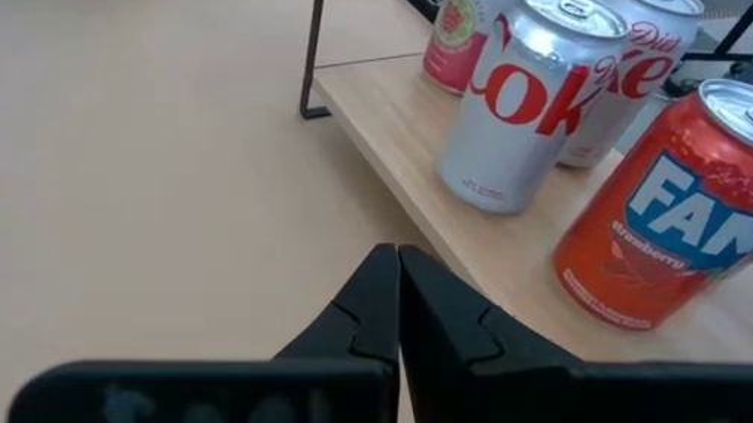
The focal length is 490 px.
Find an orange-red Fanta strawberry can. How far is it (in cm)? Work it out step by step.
Location: (714, 182)
Opposite edges: (643, 136), (736, 265)
Span in the image = √((736 − 643)² + (265 − 136)²) = 159 px
Physical span ≈ 6.4 cm
Depth = focal length × physical span / span in the image = 490 × 6.4 / 159 = 19.7 cm
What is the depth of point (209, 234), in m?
0.31
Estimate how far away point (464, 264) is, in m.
0.27
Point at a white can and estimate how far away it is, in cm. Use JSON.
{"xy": [659, 8], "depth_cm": 26.9}
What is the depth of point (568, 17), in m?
0.23
